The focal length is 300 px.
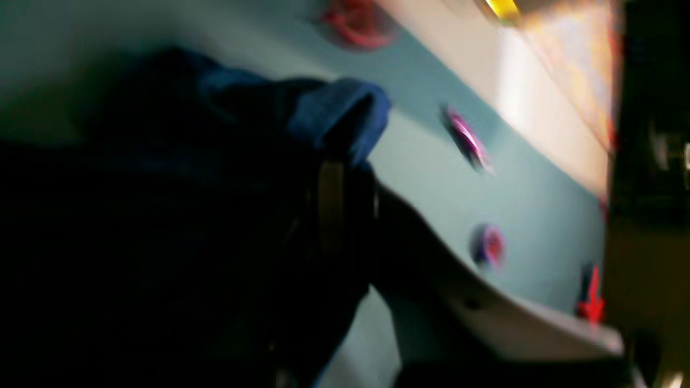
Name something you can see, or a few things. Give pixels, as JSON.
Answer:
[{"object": "t-shirt", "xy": [345, 113]}]

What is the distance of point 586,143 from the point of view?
67.3 centimetres

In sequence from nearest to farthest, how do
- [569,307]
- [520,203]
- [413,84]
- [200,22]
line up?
1. [200,22]
2. [413,84]
3. [520,203]
4. [569,307]

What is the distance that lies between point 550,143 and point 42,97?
64.1 centimetres

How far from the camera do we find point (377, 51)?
0.824ft

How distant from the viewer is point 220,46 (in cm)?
17.2

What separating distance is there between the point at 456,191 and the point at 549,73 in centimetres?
34.8

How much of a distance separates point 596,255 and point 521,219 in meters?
0.505

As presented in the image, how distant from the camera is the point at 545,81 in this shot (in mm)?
498

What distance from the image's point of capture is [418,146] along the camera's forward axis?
0.292 metres

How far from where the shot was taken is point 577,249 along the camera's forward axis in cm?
64.9

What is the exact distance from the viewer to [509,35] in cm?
40.5

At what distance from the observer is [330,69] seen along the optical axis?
223 mm

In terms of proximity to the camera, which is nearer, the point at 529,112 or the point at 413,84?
the point at 413,84

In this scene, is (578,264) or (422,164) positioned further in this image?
(578,264)

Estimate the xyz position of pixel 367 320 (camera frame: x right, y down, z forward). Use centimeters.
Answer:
(2.0, 11.1, 26.0)

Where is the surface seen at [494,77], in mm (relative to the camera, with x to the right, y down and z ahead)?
(194, -152, 383)

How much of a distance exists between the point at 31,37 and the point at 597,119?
97.4 centimetres
